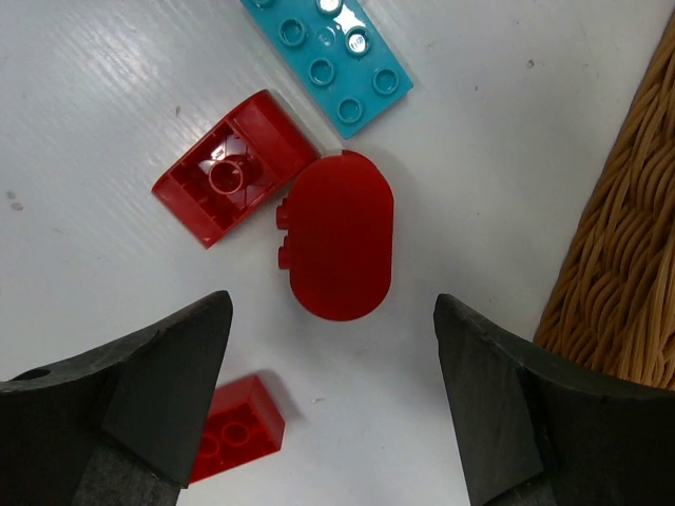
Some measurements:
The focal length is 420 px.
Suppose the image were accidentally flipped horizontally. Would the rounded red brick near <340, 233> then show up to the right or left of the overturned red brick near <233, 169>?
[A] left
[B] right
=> A
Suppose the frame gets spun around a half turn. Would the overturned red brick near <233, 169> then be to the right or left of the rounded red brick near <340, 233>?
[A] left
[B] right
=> B
